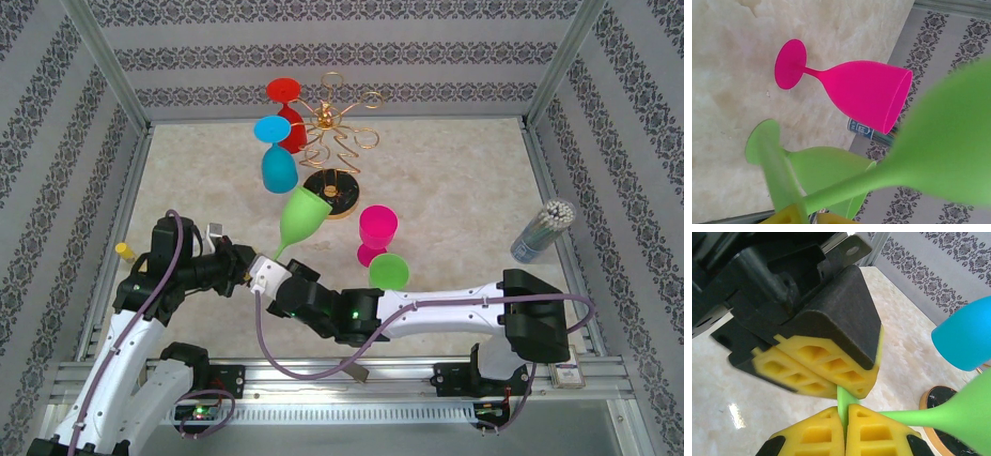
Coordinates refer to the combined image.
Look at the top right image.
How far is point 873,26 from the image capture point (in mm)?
627

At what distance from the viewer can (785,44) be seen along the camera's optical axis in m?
0.359

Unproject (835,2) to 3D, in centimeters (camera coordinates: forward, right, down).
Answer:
(44.1, -1.1, -18.0)

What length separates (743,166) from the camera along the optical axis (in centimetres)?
36.4

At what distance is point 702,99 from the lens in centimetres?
26.2

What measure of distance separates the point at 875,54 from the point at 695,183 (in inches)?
21.69

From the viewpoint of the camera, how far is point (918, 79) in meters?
0.877

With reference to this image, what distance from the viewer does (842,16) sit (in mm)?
477

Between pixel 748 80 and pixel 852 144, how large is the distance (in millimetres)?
600

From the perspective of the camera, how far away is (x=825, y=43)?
455 mm

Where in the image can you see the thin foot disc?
(779,179)

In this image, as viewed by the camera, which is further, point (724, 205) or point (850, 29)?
point (850, 29)

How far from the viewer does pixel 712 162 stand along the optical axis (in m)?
0.304

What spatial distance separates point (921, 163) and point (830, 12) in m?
0.392

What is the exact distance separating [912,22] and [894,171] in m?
0.920

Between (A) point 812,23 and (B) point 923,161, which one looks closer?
(B) point 923,161

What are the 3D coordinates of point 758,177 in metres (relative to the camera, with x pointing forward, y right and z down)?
(0.408, -0.135, 0.107)

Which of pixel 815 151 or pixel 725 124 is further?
pixel 815 151
